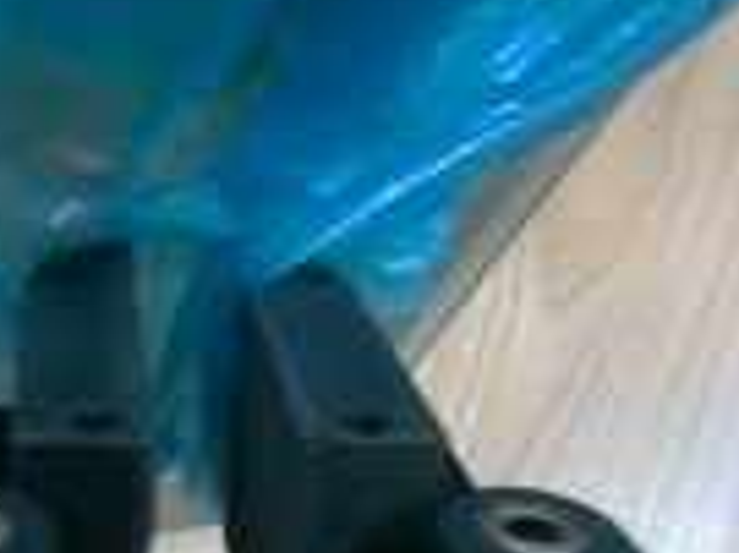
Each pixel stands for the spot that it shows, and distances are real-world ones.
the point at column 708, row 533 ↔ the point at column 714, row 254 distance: 0.074 m
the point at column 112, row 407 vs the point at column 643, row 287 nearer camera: the point at column 112, row 407
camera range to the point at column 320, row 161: 0.097 m
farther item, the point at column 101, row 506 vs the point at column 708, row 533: the point at column 708, row 533
